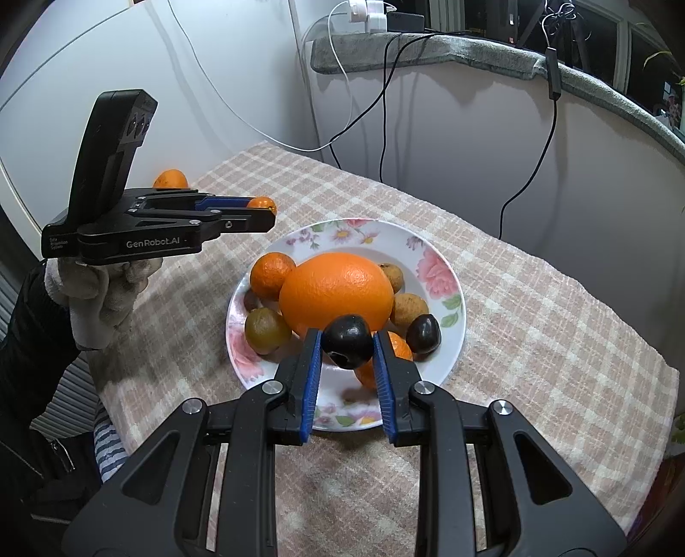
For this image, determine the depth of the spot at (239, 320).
19.3 centimetres
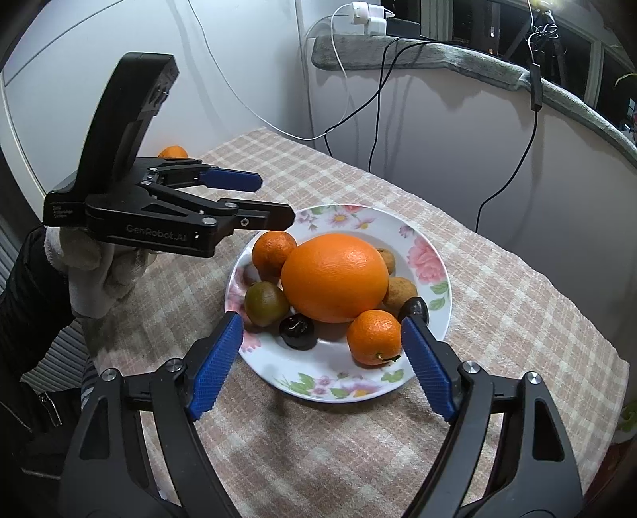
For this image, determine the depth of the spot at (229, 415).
14.7 centimetres
